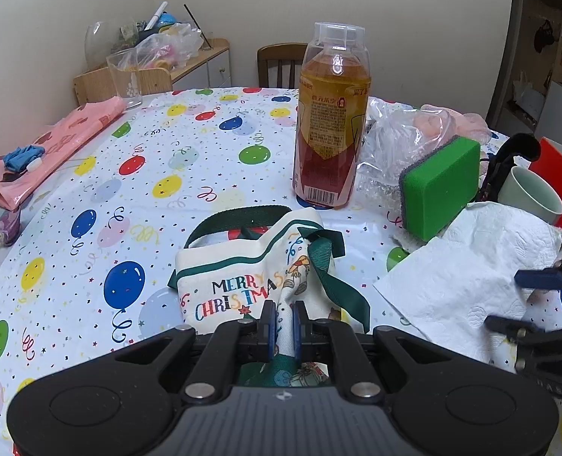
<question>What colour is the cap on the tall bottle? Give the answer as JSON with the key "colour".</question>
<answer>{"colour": "clear"}</answer>
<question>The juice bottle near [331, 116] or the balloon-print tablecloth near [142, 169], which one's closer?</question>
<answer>That's the juice bottle.</answer>
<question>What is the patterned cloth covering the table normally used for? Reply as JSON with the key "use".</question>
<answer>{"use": "covering and protecting a table"}</answer>
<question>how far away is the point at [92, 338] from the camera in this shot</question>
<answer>The camera is 0.185 m from the point at [92, 338].</answer>
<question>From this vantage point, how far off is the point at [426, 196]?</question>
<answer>Somewhere near 0.215 m.</answer>
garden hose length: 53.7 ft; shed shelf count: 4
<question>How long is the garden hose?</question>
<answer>53.7 ft</answer>
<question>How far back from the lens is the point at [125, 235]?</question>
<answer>I'd estimate 0.270 m.</answer>
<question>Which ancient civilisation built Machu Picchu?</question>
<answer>Machu Picchu was built by the Inca civilisation.</answer>
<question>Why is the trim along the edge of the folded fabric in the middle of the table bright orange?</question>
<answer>It isn't orange; the trim is dark green.</answer>
